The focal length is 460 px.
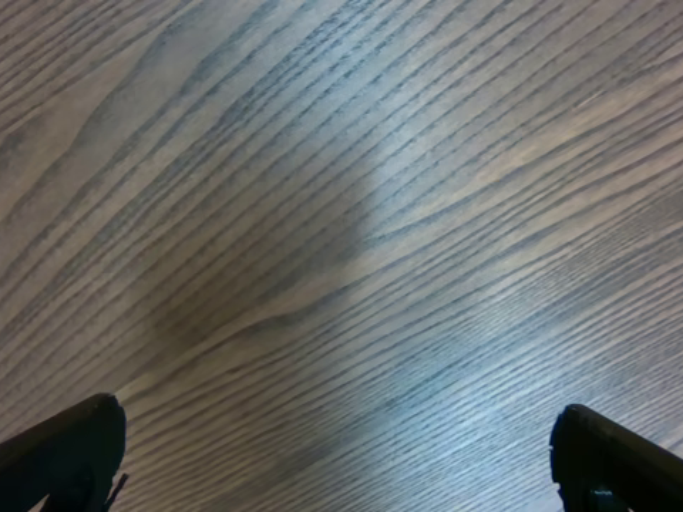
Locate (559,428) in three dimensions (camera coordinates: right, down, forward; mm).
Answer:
(45, 36, 94)

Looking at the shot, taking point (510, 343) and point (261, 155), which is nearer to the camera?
point (261, 155)

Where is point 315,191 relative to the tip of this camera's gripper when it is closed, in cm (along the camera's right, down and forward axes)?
(-1.1, -6.2, 10.8)

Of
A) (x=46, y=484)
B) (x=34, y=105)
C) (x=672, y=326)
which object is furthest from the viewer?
(x=672, y=326)

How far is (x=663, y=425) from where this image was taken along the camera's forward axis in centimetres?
23.1

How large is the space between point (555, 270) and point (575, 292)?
0.015 meters

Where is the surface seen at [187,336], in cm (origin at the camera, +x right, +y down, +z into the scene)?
(-7.1, 3.7, 21.3)

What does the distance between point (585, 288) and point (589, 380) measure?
0.048 meters

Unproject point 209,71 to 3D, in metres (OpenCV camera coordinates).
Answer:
(-0.055, -0.077, 0.192)

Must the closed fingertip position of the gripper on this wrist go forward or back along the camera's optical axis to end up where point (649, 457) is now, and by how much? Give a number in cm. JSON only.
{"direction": "back", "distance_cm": 2.6}

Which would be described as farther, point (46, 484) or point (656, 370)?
point (656, 370)

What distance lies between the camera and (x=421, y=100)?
197 mm

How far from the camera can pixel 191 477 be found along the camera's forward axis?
227 millimetres

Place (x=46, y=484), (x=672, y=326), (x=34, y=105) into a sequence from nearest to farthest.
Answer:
1. (x=46, y=484)
2. (x=34, y=105)
3. (x=672, y=326)

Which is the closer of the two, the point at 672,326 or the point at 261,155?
the point at 261,155

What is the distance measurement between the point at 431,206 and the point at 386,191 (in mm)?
22

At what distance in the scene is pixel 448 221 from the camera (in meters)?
0.207

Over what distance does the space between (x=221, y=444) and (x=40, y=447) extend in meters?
0.167

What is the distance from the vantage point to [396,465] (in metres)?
0.230

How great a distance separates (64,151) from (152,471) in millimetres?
156

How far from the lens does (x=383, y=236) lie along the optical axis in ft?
0.681

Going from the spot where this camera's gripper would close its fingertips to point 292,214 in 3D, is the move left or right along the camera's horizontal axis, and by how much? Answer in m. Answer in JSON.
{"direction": "left", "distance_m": 0.021}

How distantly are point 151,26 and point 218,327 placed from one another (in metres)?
0.131

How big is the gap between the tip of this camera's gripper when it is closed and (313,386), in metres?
0.129

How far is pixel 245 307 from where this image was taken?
21.2cm

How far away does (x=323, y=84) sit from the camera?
0.195 m

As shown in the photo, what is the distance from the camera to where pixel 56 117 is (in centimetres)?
19.3
